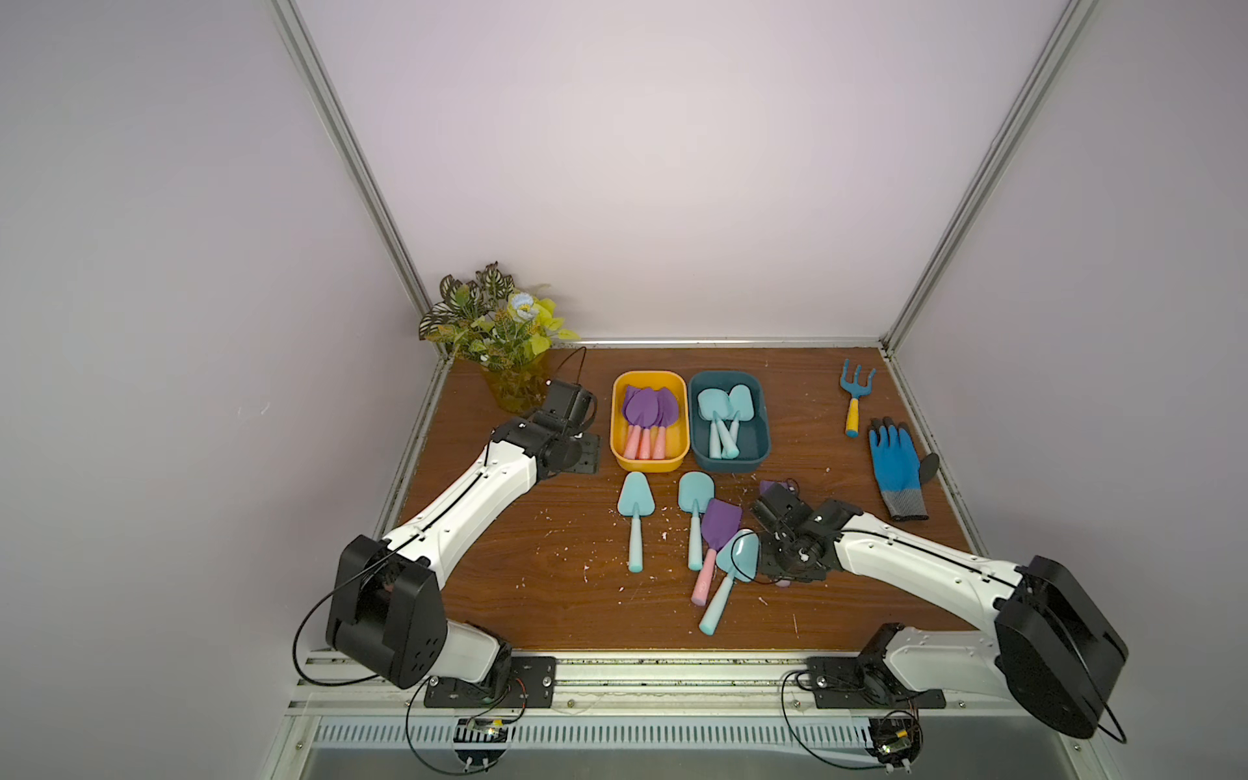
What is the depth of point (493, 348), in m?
0.943
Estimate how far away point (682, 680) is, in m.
0.765
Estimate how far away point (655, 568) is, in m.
0.867
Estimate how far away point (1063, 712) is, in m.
0.413
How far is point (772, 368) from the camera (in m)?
1.185
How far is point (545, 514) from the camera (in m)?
0.941
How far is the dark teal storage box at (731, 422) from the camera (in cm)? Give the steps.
Opposite edges: (731, 370), (731, 474)
Physical span ~ 23.9 cm
Span in pixels = 474 - 370 = 104 px
Focal length ~ 470 px
Distance from the camera = focal length * physical span / span in pixels = 470 * 23.9 / 104 = 108.0 cm
